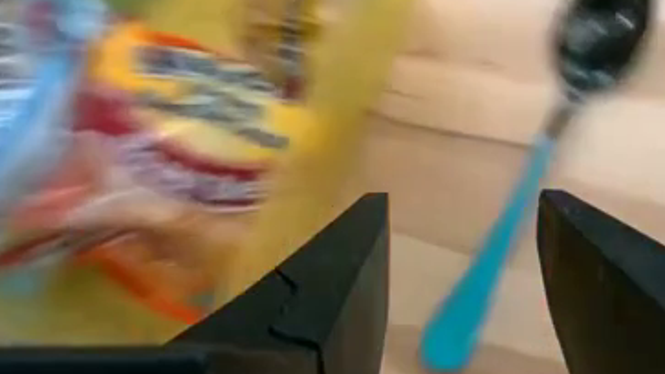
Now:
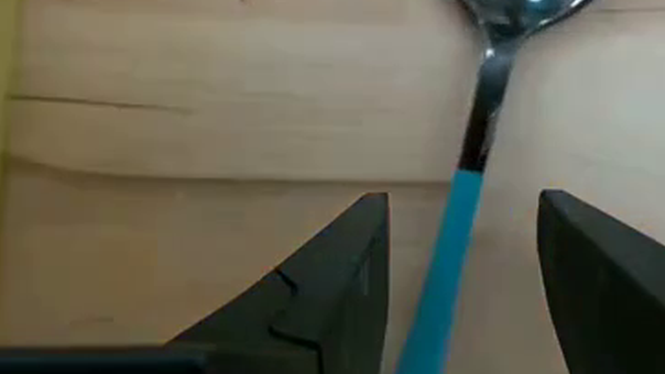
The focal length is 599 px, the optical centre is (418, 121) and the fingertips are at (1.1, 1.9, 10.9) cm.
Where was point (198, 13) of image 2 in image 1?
[454, 68]
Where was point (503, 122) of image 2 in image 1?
[569, 126]
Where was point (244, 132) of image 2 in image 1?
[458, 114]
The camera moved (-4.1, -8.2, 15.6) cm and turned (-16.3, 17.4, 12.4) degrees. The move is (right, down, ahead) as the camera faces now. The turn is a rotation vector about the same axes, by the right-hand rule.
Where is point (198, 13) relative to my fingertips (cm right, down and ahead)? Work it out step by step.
Match in image 1: (454, 68)
Lens distortion: small
With the camera's turn undone = (454, 68) rotated by (16.3, -17.4, -12.4) degrees = (231, -104)
Disparity in y = -104 − 13 = -117 px
Pixels from centre = -104 − 121 = -225 px
Depth = (focal length × move down − pixels from centre × move ahead) ÷ disparity = (599 × (-8.2) − (-225) × 15.6) ÷ (-117) = (-4911.8 − (-3510)) ÷ (-117) = -1401.8 ÷ (-117) = 12.0 cm
Right of the camera = (x − centre x) × depth ÷ focal length = (198 − 418) × 12.0 ÷ 599 = -4.4 cm
Down from the camera = (y − centre y) × depth ÷ focal length = (13 − 121) × 12.0 ÷ 599 = -2.2 cm
From the fingertips = (right, down, depth) − fingertips = (-4.4, -2.2, 12.0) − (1.1, 1.9, 10.9) = (-5.5, -4.1, 1.1) cm
Between the fingers? no
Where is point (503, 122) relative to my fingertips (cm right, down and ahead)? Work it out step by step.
Match in image 1: (569, 126)
Lens distortion: small
With the camera's turn undone = (569, 126) rotated by (16.3, -17.4, -12.4) degrees = (365, -60)
Disparity in y = -60 − 122 = -182 px
Pixels from centre = -60 − 121 = -181 px
Depth = (focal length × move down − pixels from centre × move ahead) ÷ disparity = (599 × (-8.2) − (-181) × 15.6) ÷ (-182) = (-4911.8 − (-2823.6)) ÷ (-182) = -2088.2 ÷ (-182) = 11.5 cm
Right of the camera = (x − centre x) × depth ÷ focal length = (503 − 418) × 11.5 ÷ 599 = 1.6 cm
Down from the camera = (y − centre y) × depth ÷ focal length = (122 − 121) × 11.5 ÷ 599 = 0.0 cm
From the fingertips = (right, down, depth) − fingertips = (1.6, 0.0, 11.5) − (1.1, 1.9, 10.9) = (0.5, -1.9, 0.6) cm
Between the fingers? maybe
